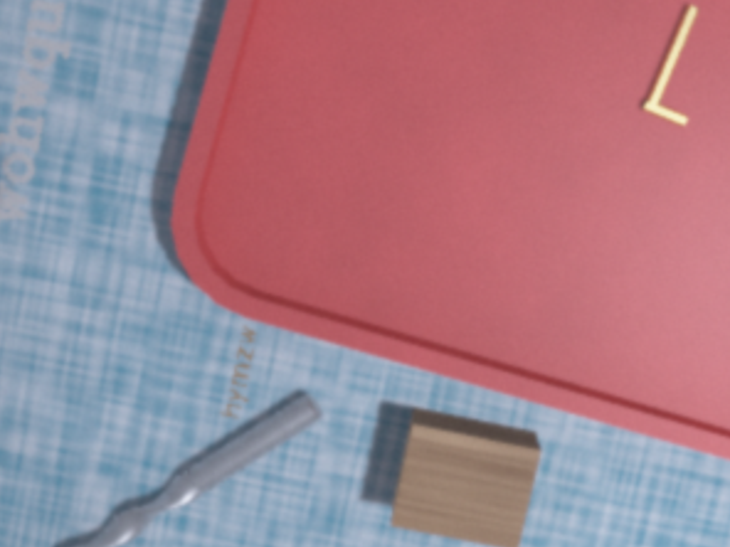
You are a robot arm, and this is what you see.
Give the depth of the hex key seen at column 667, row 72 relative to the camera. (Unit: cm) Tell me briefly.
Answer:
39.9 cm from the camera.
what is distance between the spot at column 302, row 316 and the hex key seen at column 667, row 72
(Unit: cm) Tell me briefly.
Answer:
About 14.1 cm.
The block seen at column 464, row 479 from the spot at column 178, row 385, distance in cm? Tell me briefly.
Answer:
Close to 10.1 cm.
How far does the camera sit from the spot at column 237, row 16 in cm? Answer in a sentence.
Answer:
I'd estimate 39.3 cm.
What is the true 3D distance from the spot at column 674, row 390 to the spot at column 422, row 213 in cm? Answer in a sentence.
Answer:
My estimate is 10.4 cm.
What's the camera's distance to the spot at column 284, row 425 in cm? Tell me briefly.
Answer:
Roughly 42.0 cm from the viewpoint.
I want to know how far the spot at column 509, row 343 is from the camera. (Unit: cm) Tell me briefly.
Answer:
Estimated at 41.9 cm.
